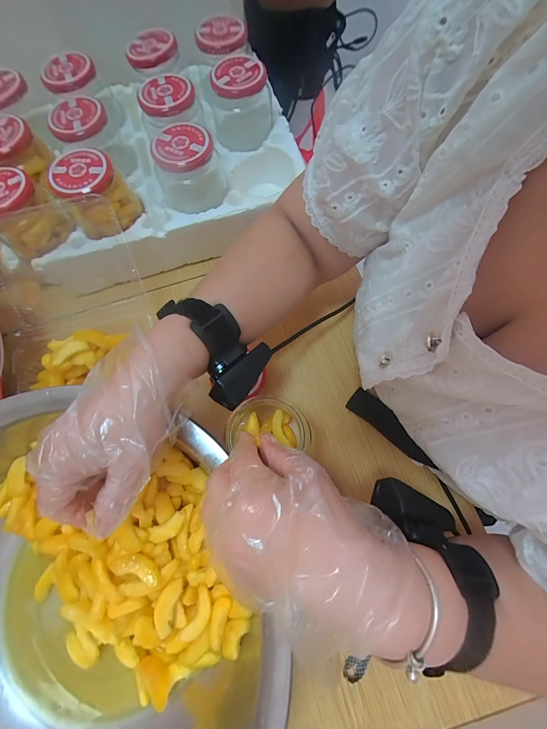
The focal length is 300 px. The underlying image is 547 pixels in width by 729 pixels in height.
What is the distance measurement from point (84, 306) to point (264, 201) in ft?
0.977

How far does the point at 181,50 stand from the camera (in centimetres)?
41.4

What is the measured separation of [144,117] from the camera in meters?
0.382

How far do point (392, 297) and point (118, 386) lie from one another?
8.95 inches

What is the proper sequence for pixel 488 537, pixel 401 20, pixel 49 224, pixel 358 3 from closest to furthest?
pixel 401 20, pixel 488 537, pixel 49 224, pixel 358 3

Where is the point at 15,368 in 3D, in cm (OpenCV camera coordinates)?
(-31.3, 0.5, 36.4)

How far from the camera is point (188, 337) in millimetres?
244

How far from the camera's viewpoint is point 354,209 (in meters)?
0.248

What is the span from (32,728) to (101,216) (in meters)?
0.519

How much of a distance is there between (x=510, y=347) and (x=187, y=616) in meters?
0.353

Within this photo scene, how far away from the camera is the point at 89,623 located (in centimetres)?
27.6

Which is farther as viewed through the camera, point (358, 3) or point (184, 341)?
point (358, 3)

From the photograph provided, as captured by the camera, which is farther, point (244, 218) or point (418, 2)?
point (244, 218)

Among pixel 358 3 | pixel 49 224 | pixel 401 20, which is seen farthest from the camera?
pixel 358 3

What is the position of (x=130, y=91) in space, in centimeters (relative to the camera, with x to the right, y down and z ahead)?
(-22.7, -43.3, 47.6)

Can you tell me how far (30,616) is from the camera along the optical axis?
0.324 metres

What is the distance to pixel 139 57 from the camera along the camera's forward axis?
404 millimetres

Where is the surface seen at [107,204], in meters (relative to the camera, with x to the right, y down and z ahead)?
(-0.195, -0.187, 0.352)

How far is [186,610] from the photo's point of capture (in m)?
0.278

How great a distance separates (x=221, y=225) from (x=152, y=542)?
379 mm

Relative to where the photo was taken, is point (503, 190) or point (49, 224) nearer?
point (503, 190)

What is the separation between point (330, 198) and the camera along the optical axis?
0.244m

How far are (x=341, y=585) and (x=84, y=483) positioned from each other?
0.606 feet
